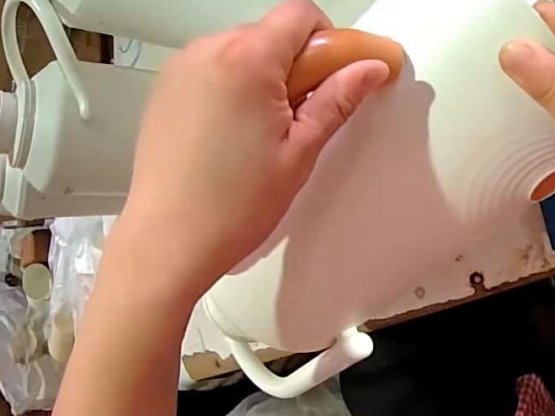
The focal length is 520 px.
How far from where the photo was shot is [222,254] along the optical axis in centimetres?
21.1

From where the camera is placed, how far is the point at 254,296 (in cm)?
34.6

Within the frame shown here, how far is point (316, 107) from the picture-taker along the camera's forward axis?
21.4cm

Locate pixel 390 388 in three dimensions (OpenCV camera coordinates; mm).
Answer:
(113, 190, 514)

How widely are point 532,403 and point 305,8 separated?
491 millimetres

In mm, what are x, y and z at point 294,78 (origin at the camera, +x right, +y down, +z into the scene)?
(5, -53, 211)

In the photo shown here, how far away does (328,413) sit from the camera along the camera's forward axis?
0.682 meters

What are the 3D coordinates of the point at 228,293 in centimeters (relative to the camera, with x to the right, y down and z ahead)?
(-3.6, 5.8, 36.0)

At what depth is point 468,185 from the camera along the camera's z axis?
256 millimetres

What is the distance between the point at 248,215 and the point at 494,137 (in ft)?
0.407

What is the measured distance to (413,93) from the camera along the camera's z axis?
240mm

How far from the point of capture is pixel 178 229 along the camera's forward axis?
0.201 m

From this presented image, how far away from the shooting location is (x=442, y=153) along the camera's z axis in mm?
248

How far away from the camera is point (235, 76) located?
19.0 cm

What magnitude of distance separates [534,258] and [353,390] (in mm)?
258
